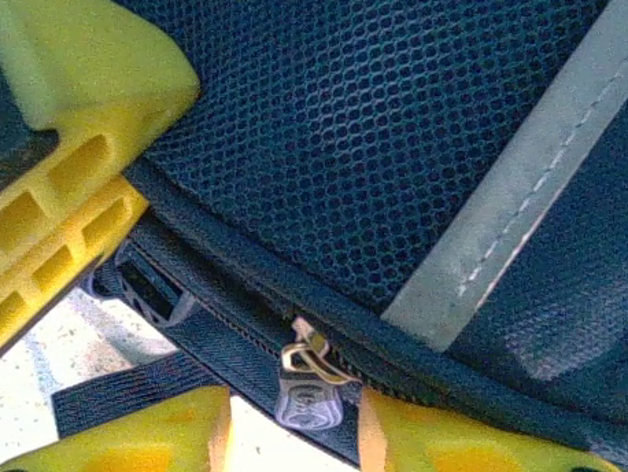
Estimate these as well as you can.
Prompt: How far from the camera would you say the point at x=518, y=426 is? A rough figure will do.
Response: The point at x=518, y=426 sits about 3 inches away.

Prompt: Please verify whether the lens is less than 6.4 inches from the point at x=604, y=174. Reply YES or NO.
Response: YES

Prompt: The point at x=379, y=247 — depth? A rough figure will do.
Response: Close to 3 inches.

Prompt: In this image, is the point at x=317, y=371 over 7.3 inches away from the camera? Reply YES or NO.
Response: NO

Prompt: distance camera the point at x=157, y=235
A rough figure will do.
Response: Close to 4 inches.

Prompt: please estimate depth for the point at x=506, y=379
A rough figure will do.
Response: The depth is 3 inches.

